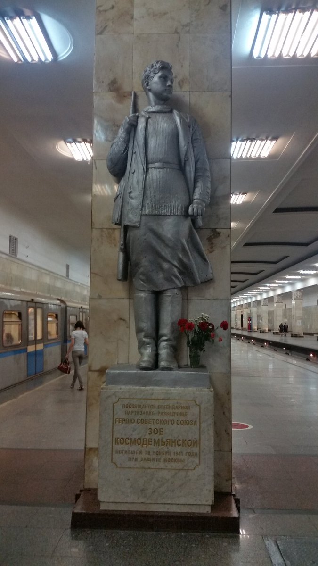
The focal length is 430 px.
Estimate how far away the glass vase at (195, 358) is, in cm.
367.6
